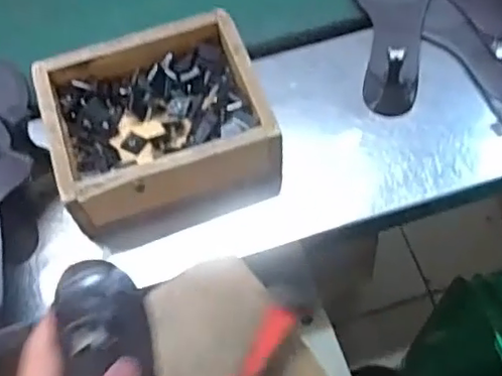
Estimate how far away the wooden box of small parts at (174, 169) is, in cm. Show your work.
Endpoints: (49, 157), (262, 89)
Actual size ≈ 19.6 cm
Size in the image = √((262 − 49)² + (157 − 89)²) = 224 px
Focal length ≈ 630 px
Distance = focal length × actual size / size in the image = 630 × 19.6 / 224 = 55.1 cm
